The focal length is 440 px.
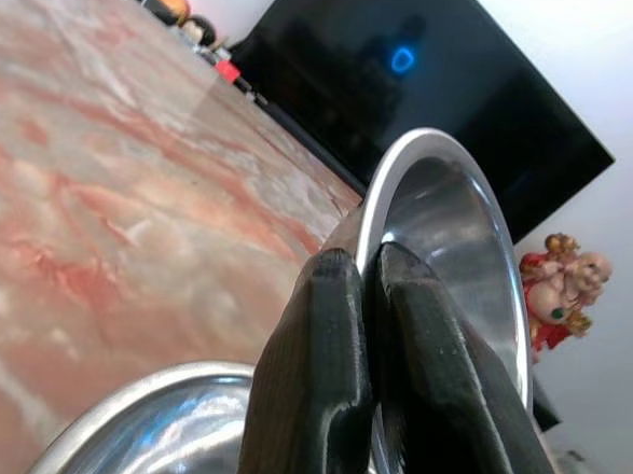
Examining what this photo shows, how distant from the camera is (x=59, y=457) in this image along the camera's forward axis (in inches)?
5.68

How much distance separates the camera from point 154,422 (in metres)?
0.163

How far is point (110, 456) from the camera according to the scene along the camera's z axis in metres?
0.149

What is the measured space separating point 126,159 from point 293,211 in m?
0.214

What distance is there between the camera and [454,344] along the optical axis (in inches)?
2.47

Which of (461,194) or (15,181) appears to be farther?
(15,181)

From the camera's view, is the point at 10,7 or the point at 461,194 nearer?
the point at 461,194

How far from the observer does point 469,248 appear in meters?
0.177

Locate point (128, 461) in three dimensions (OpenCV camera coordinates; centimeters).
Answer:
(-6.4, 7.7, 15.0)

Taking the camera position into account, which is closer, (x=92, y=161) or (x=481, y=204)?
(x=481, y=204)

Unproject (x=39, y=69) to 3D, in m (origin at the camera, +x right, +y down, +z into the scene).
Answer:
(-0.217, -0.132, 0.345)

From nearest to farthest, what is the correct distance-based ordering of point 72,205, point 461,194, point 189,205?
point 461,194 < point 72,205 < point 189,205

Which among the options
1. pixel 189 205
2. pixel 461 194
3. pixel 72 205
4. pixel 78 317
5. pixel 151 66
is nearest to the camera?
pixel 461 194

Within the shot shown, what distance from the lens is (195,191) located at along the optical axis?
37.7 cm

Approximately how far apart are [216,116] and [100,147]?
0.257m

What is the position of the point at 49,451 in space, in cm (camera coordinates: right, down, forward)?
(-8.9, 7.2, 14.7)

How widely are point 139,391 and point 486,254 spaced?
14.9cm

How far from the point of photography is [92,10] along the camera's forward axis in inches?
20.85

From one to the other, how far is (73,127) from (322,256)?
30.5 cm

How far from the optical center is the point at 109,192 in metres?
0.293

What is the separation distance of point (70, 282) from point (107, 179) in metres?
0.105

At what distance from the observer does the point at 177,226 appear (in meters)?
0.318
